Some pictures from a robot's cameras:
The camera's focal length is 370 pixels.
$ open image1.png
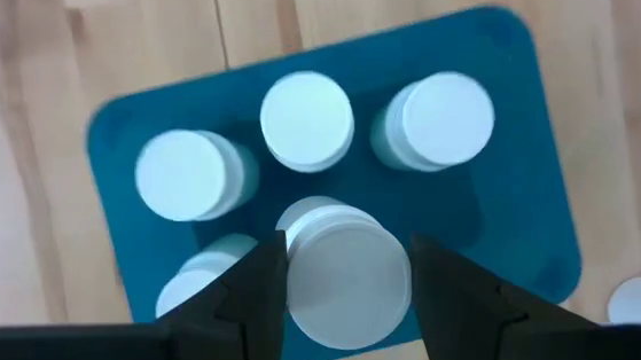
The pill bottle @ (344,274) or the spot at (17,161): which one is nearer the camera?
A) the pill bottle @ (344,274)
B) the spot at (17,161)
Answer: A
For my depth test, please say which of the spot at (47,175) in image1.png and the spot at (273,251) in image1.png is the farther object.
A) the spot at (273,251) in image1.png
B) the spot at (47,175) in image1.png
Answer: B
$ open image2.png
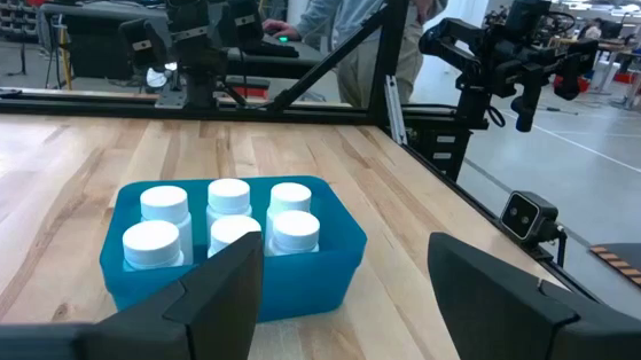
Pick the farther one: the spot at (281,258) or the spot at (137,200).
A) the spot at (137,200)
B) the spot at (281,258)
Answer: A
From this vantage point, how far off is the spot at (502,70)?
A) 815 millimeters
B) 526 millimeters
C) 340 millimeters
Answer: A
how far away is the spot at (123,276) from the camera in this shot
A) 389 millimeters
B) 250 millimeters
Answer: B
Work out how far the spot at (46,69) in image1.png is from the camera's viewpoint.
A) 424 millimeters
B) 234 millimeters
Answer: B
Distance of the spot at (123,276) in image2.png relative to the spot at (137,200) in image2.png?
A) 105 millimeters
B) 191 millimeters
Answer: A
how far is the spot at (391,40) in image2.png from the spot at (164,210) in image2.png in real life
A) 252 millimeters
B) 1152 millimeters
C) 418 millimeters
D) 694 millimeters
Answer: D
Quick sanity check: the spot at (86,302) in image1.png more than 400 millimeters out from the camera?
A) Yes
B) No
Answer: B
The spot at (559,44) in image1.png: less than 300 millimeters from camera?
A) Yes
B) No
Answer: A
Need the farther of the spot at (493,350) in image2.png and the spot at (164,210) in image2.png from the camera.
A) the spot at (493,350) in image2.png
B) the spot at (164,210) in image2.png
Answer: B
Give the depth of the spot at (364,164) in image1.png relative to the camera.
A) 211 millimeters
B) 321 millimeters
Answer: A
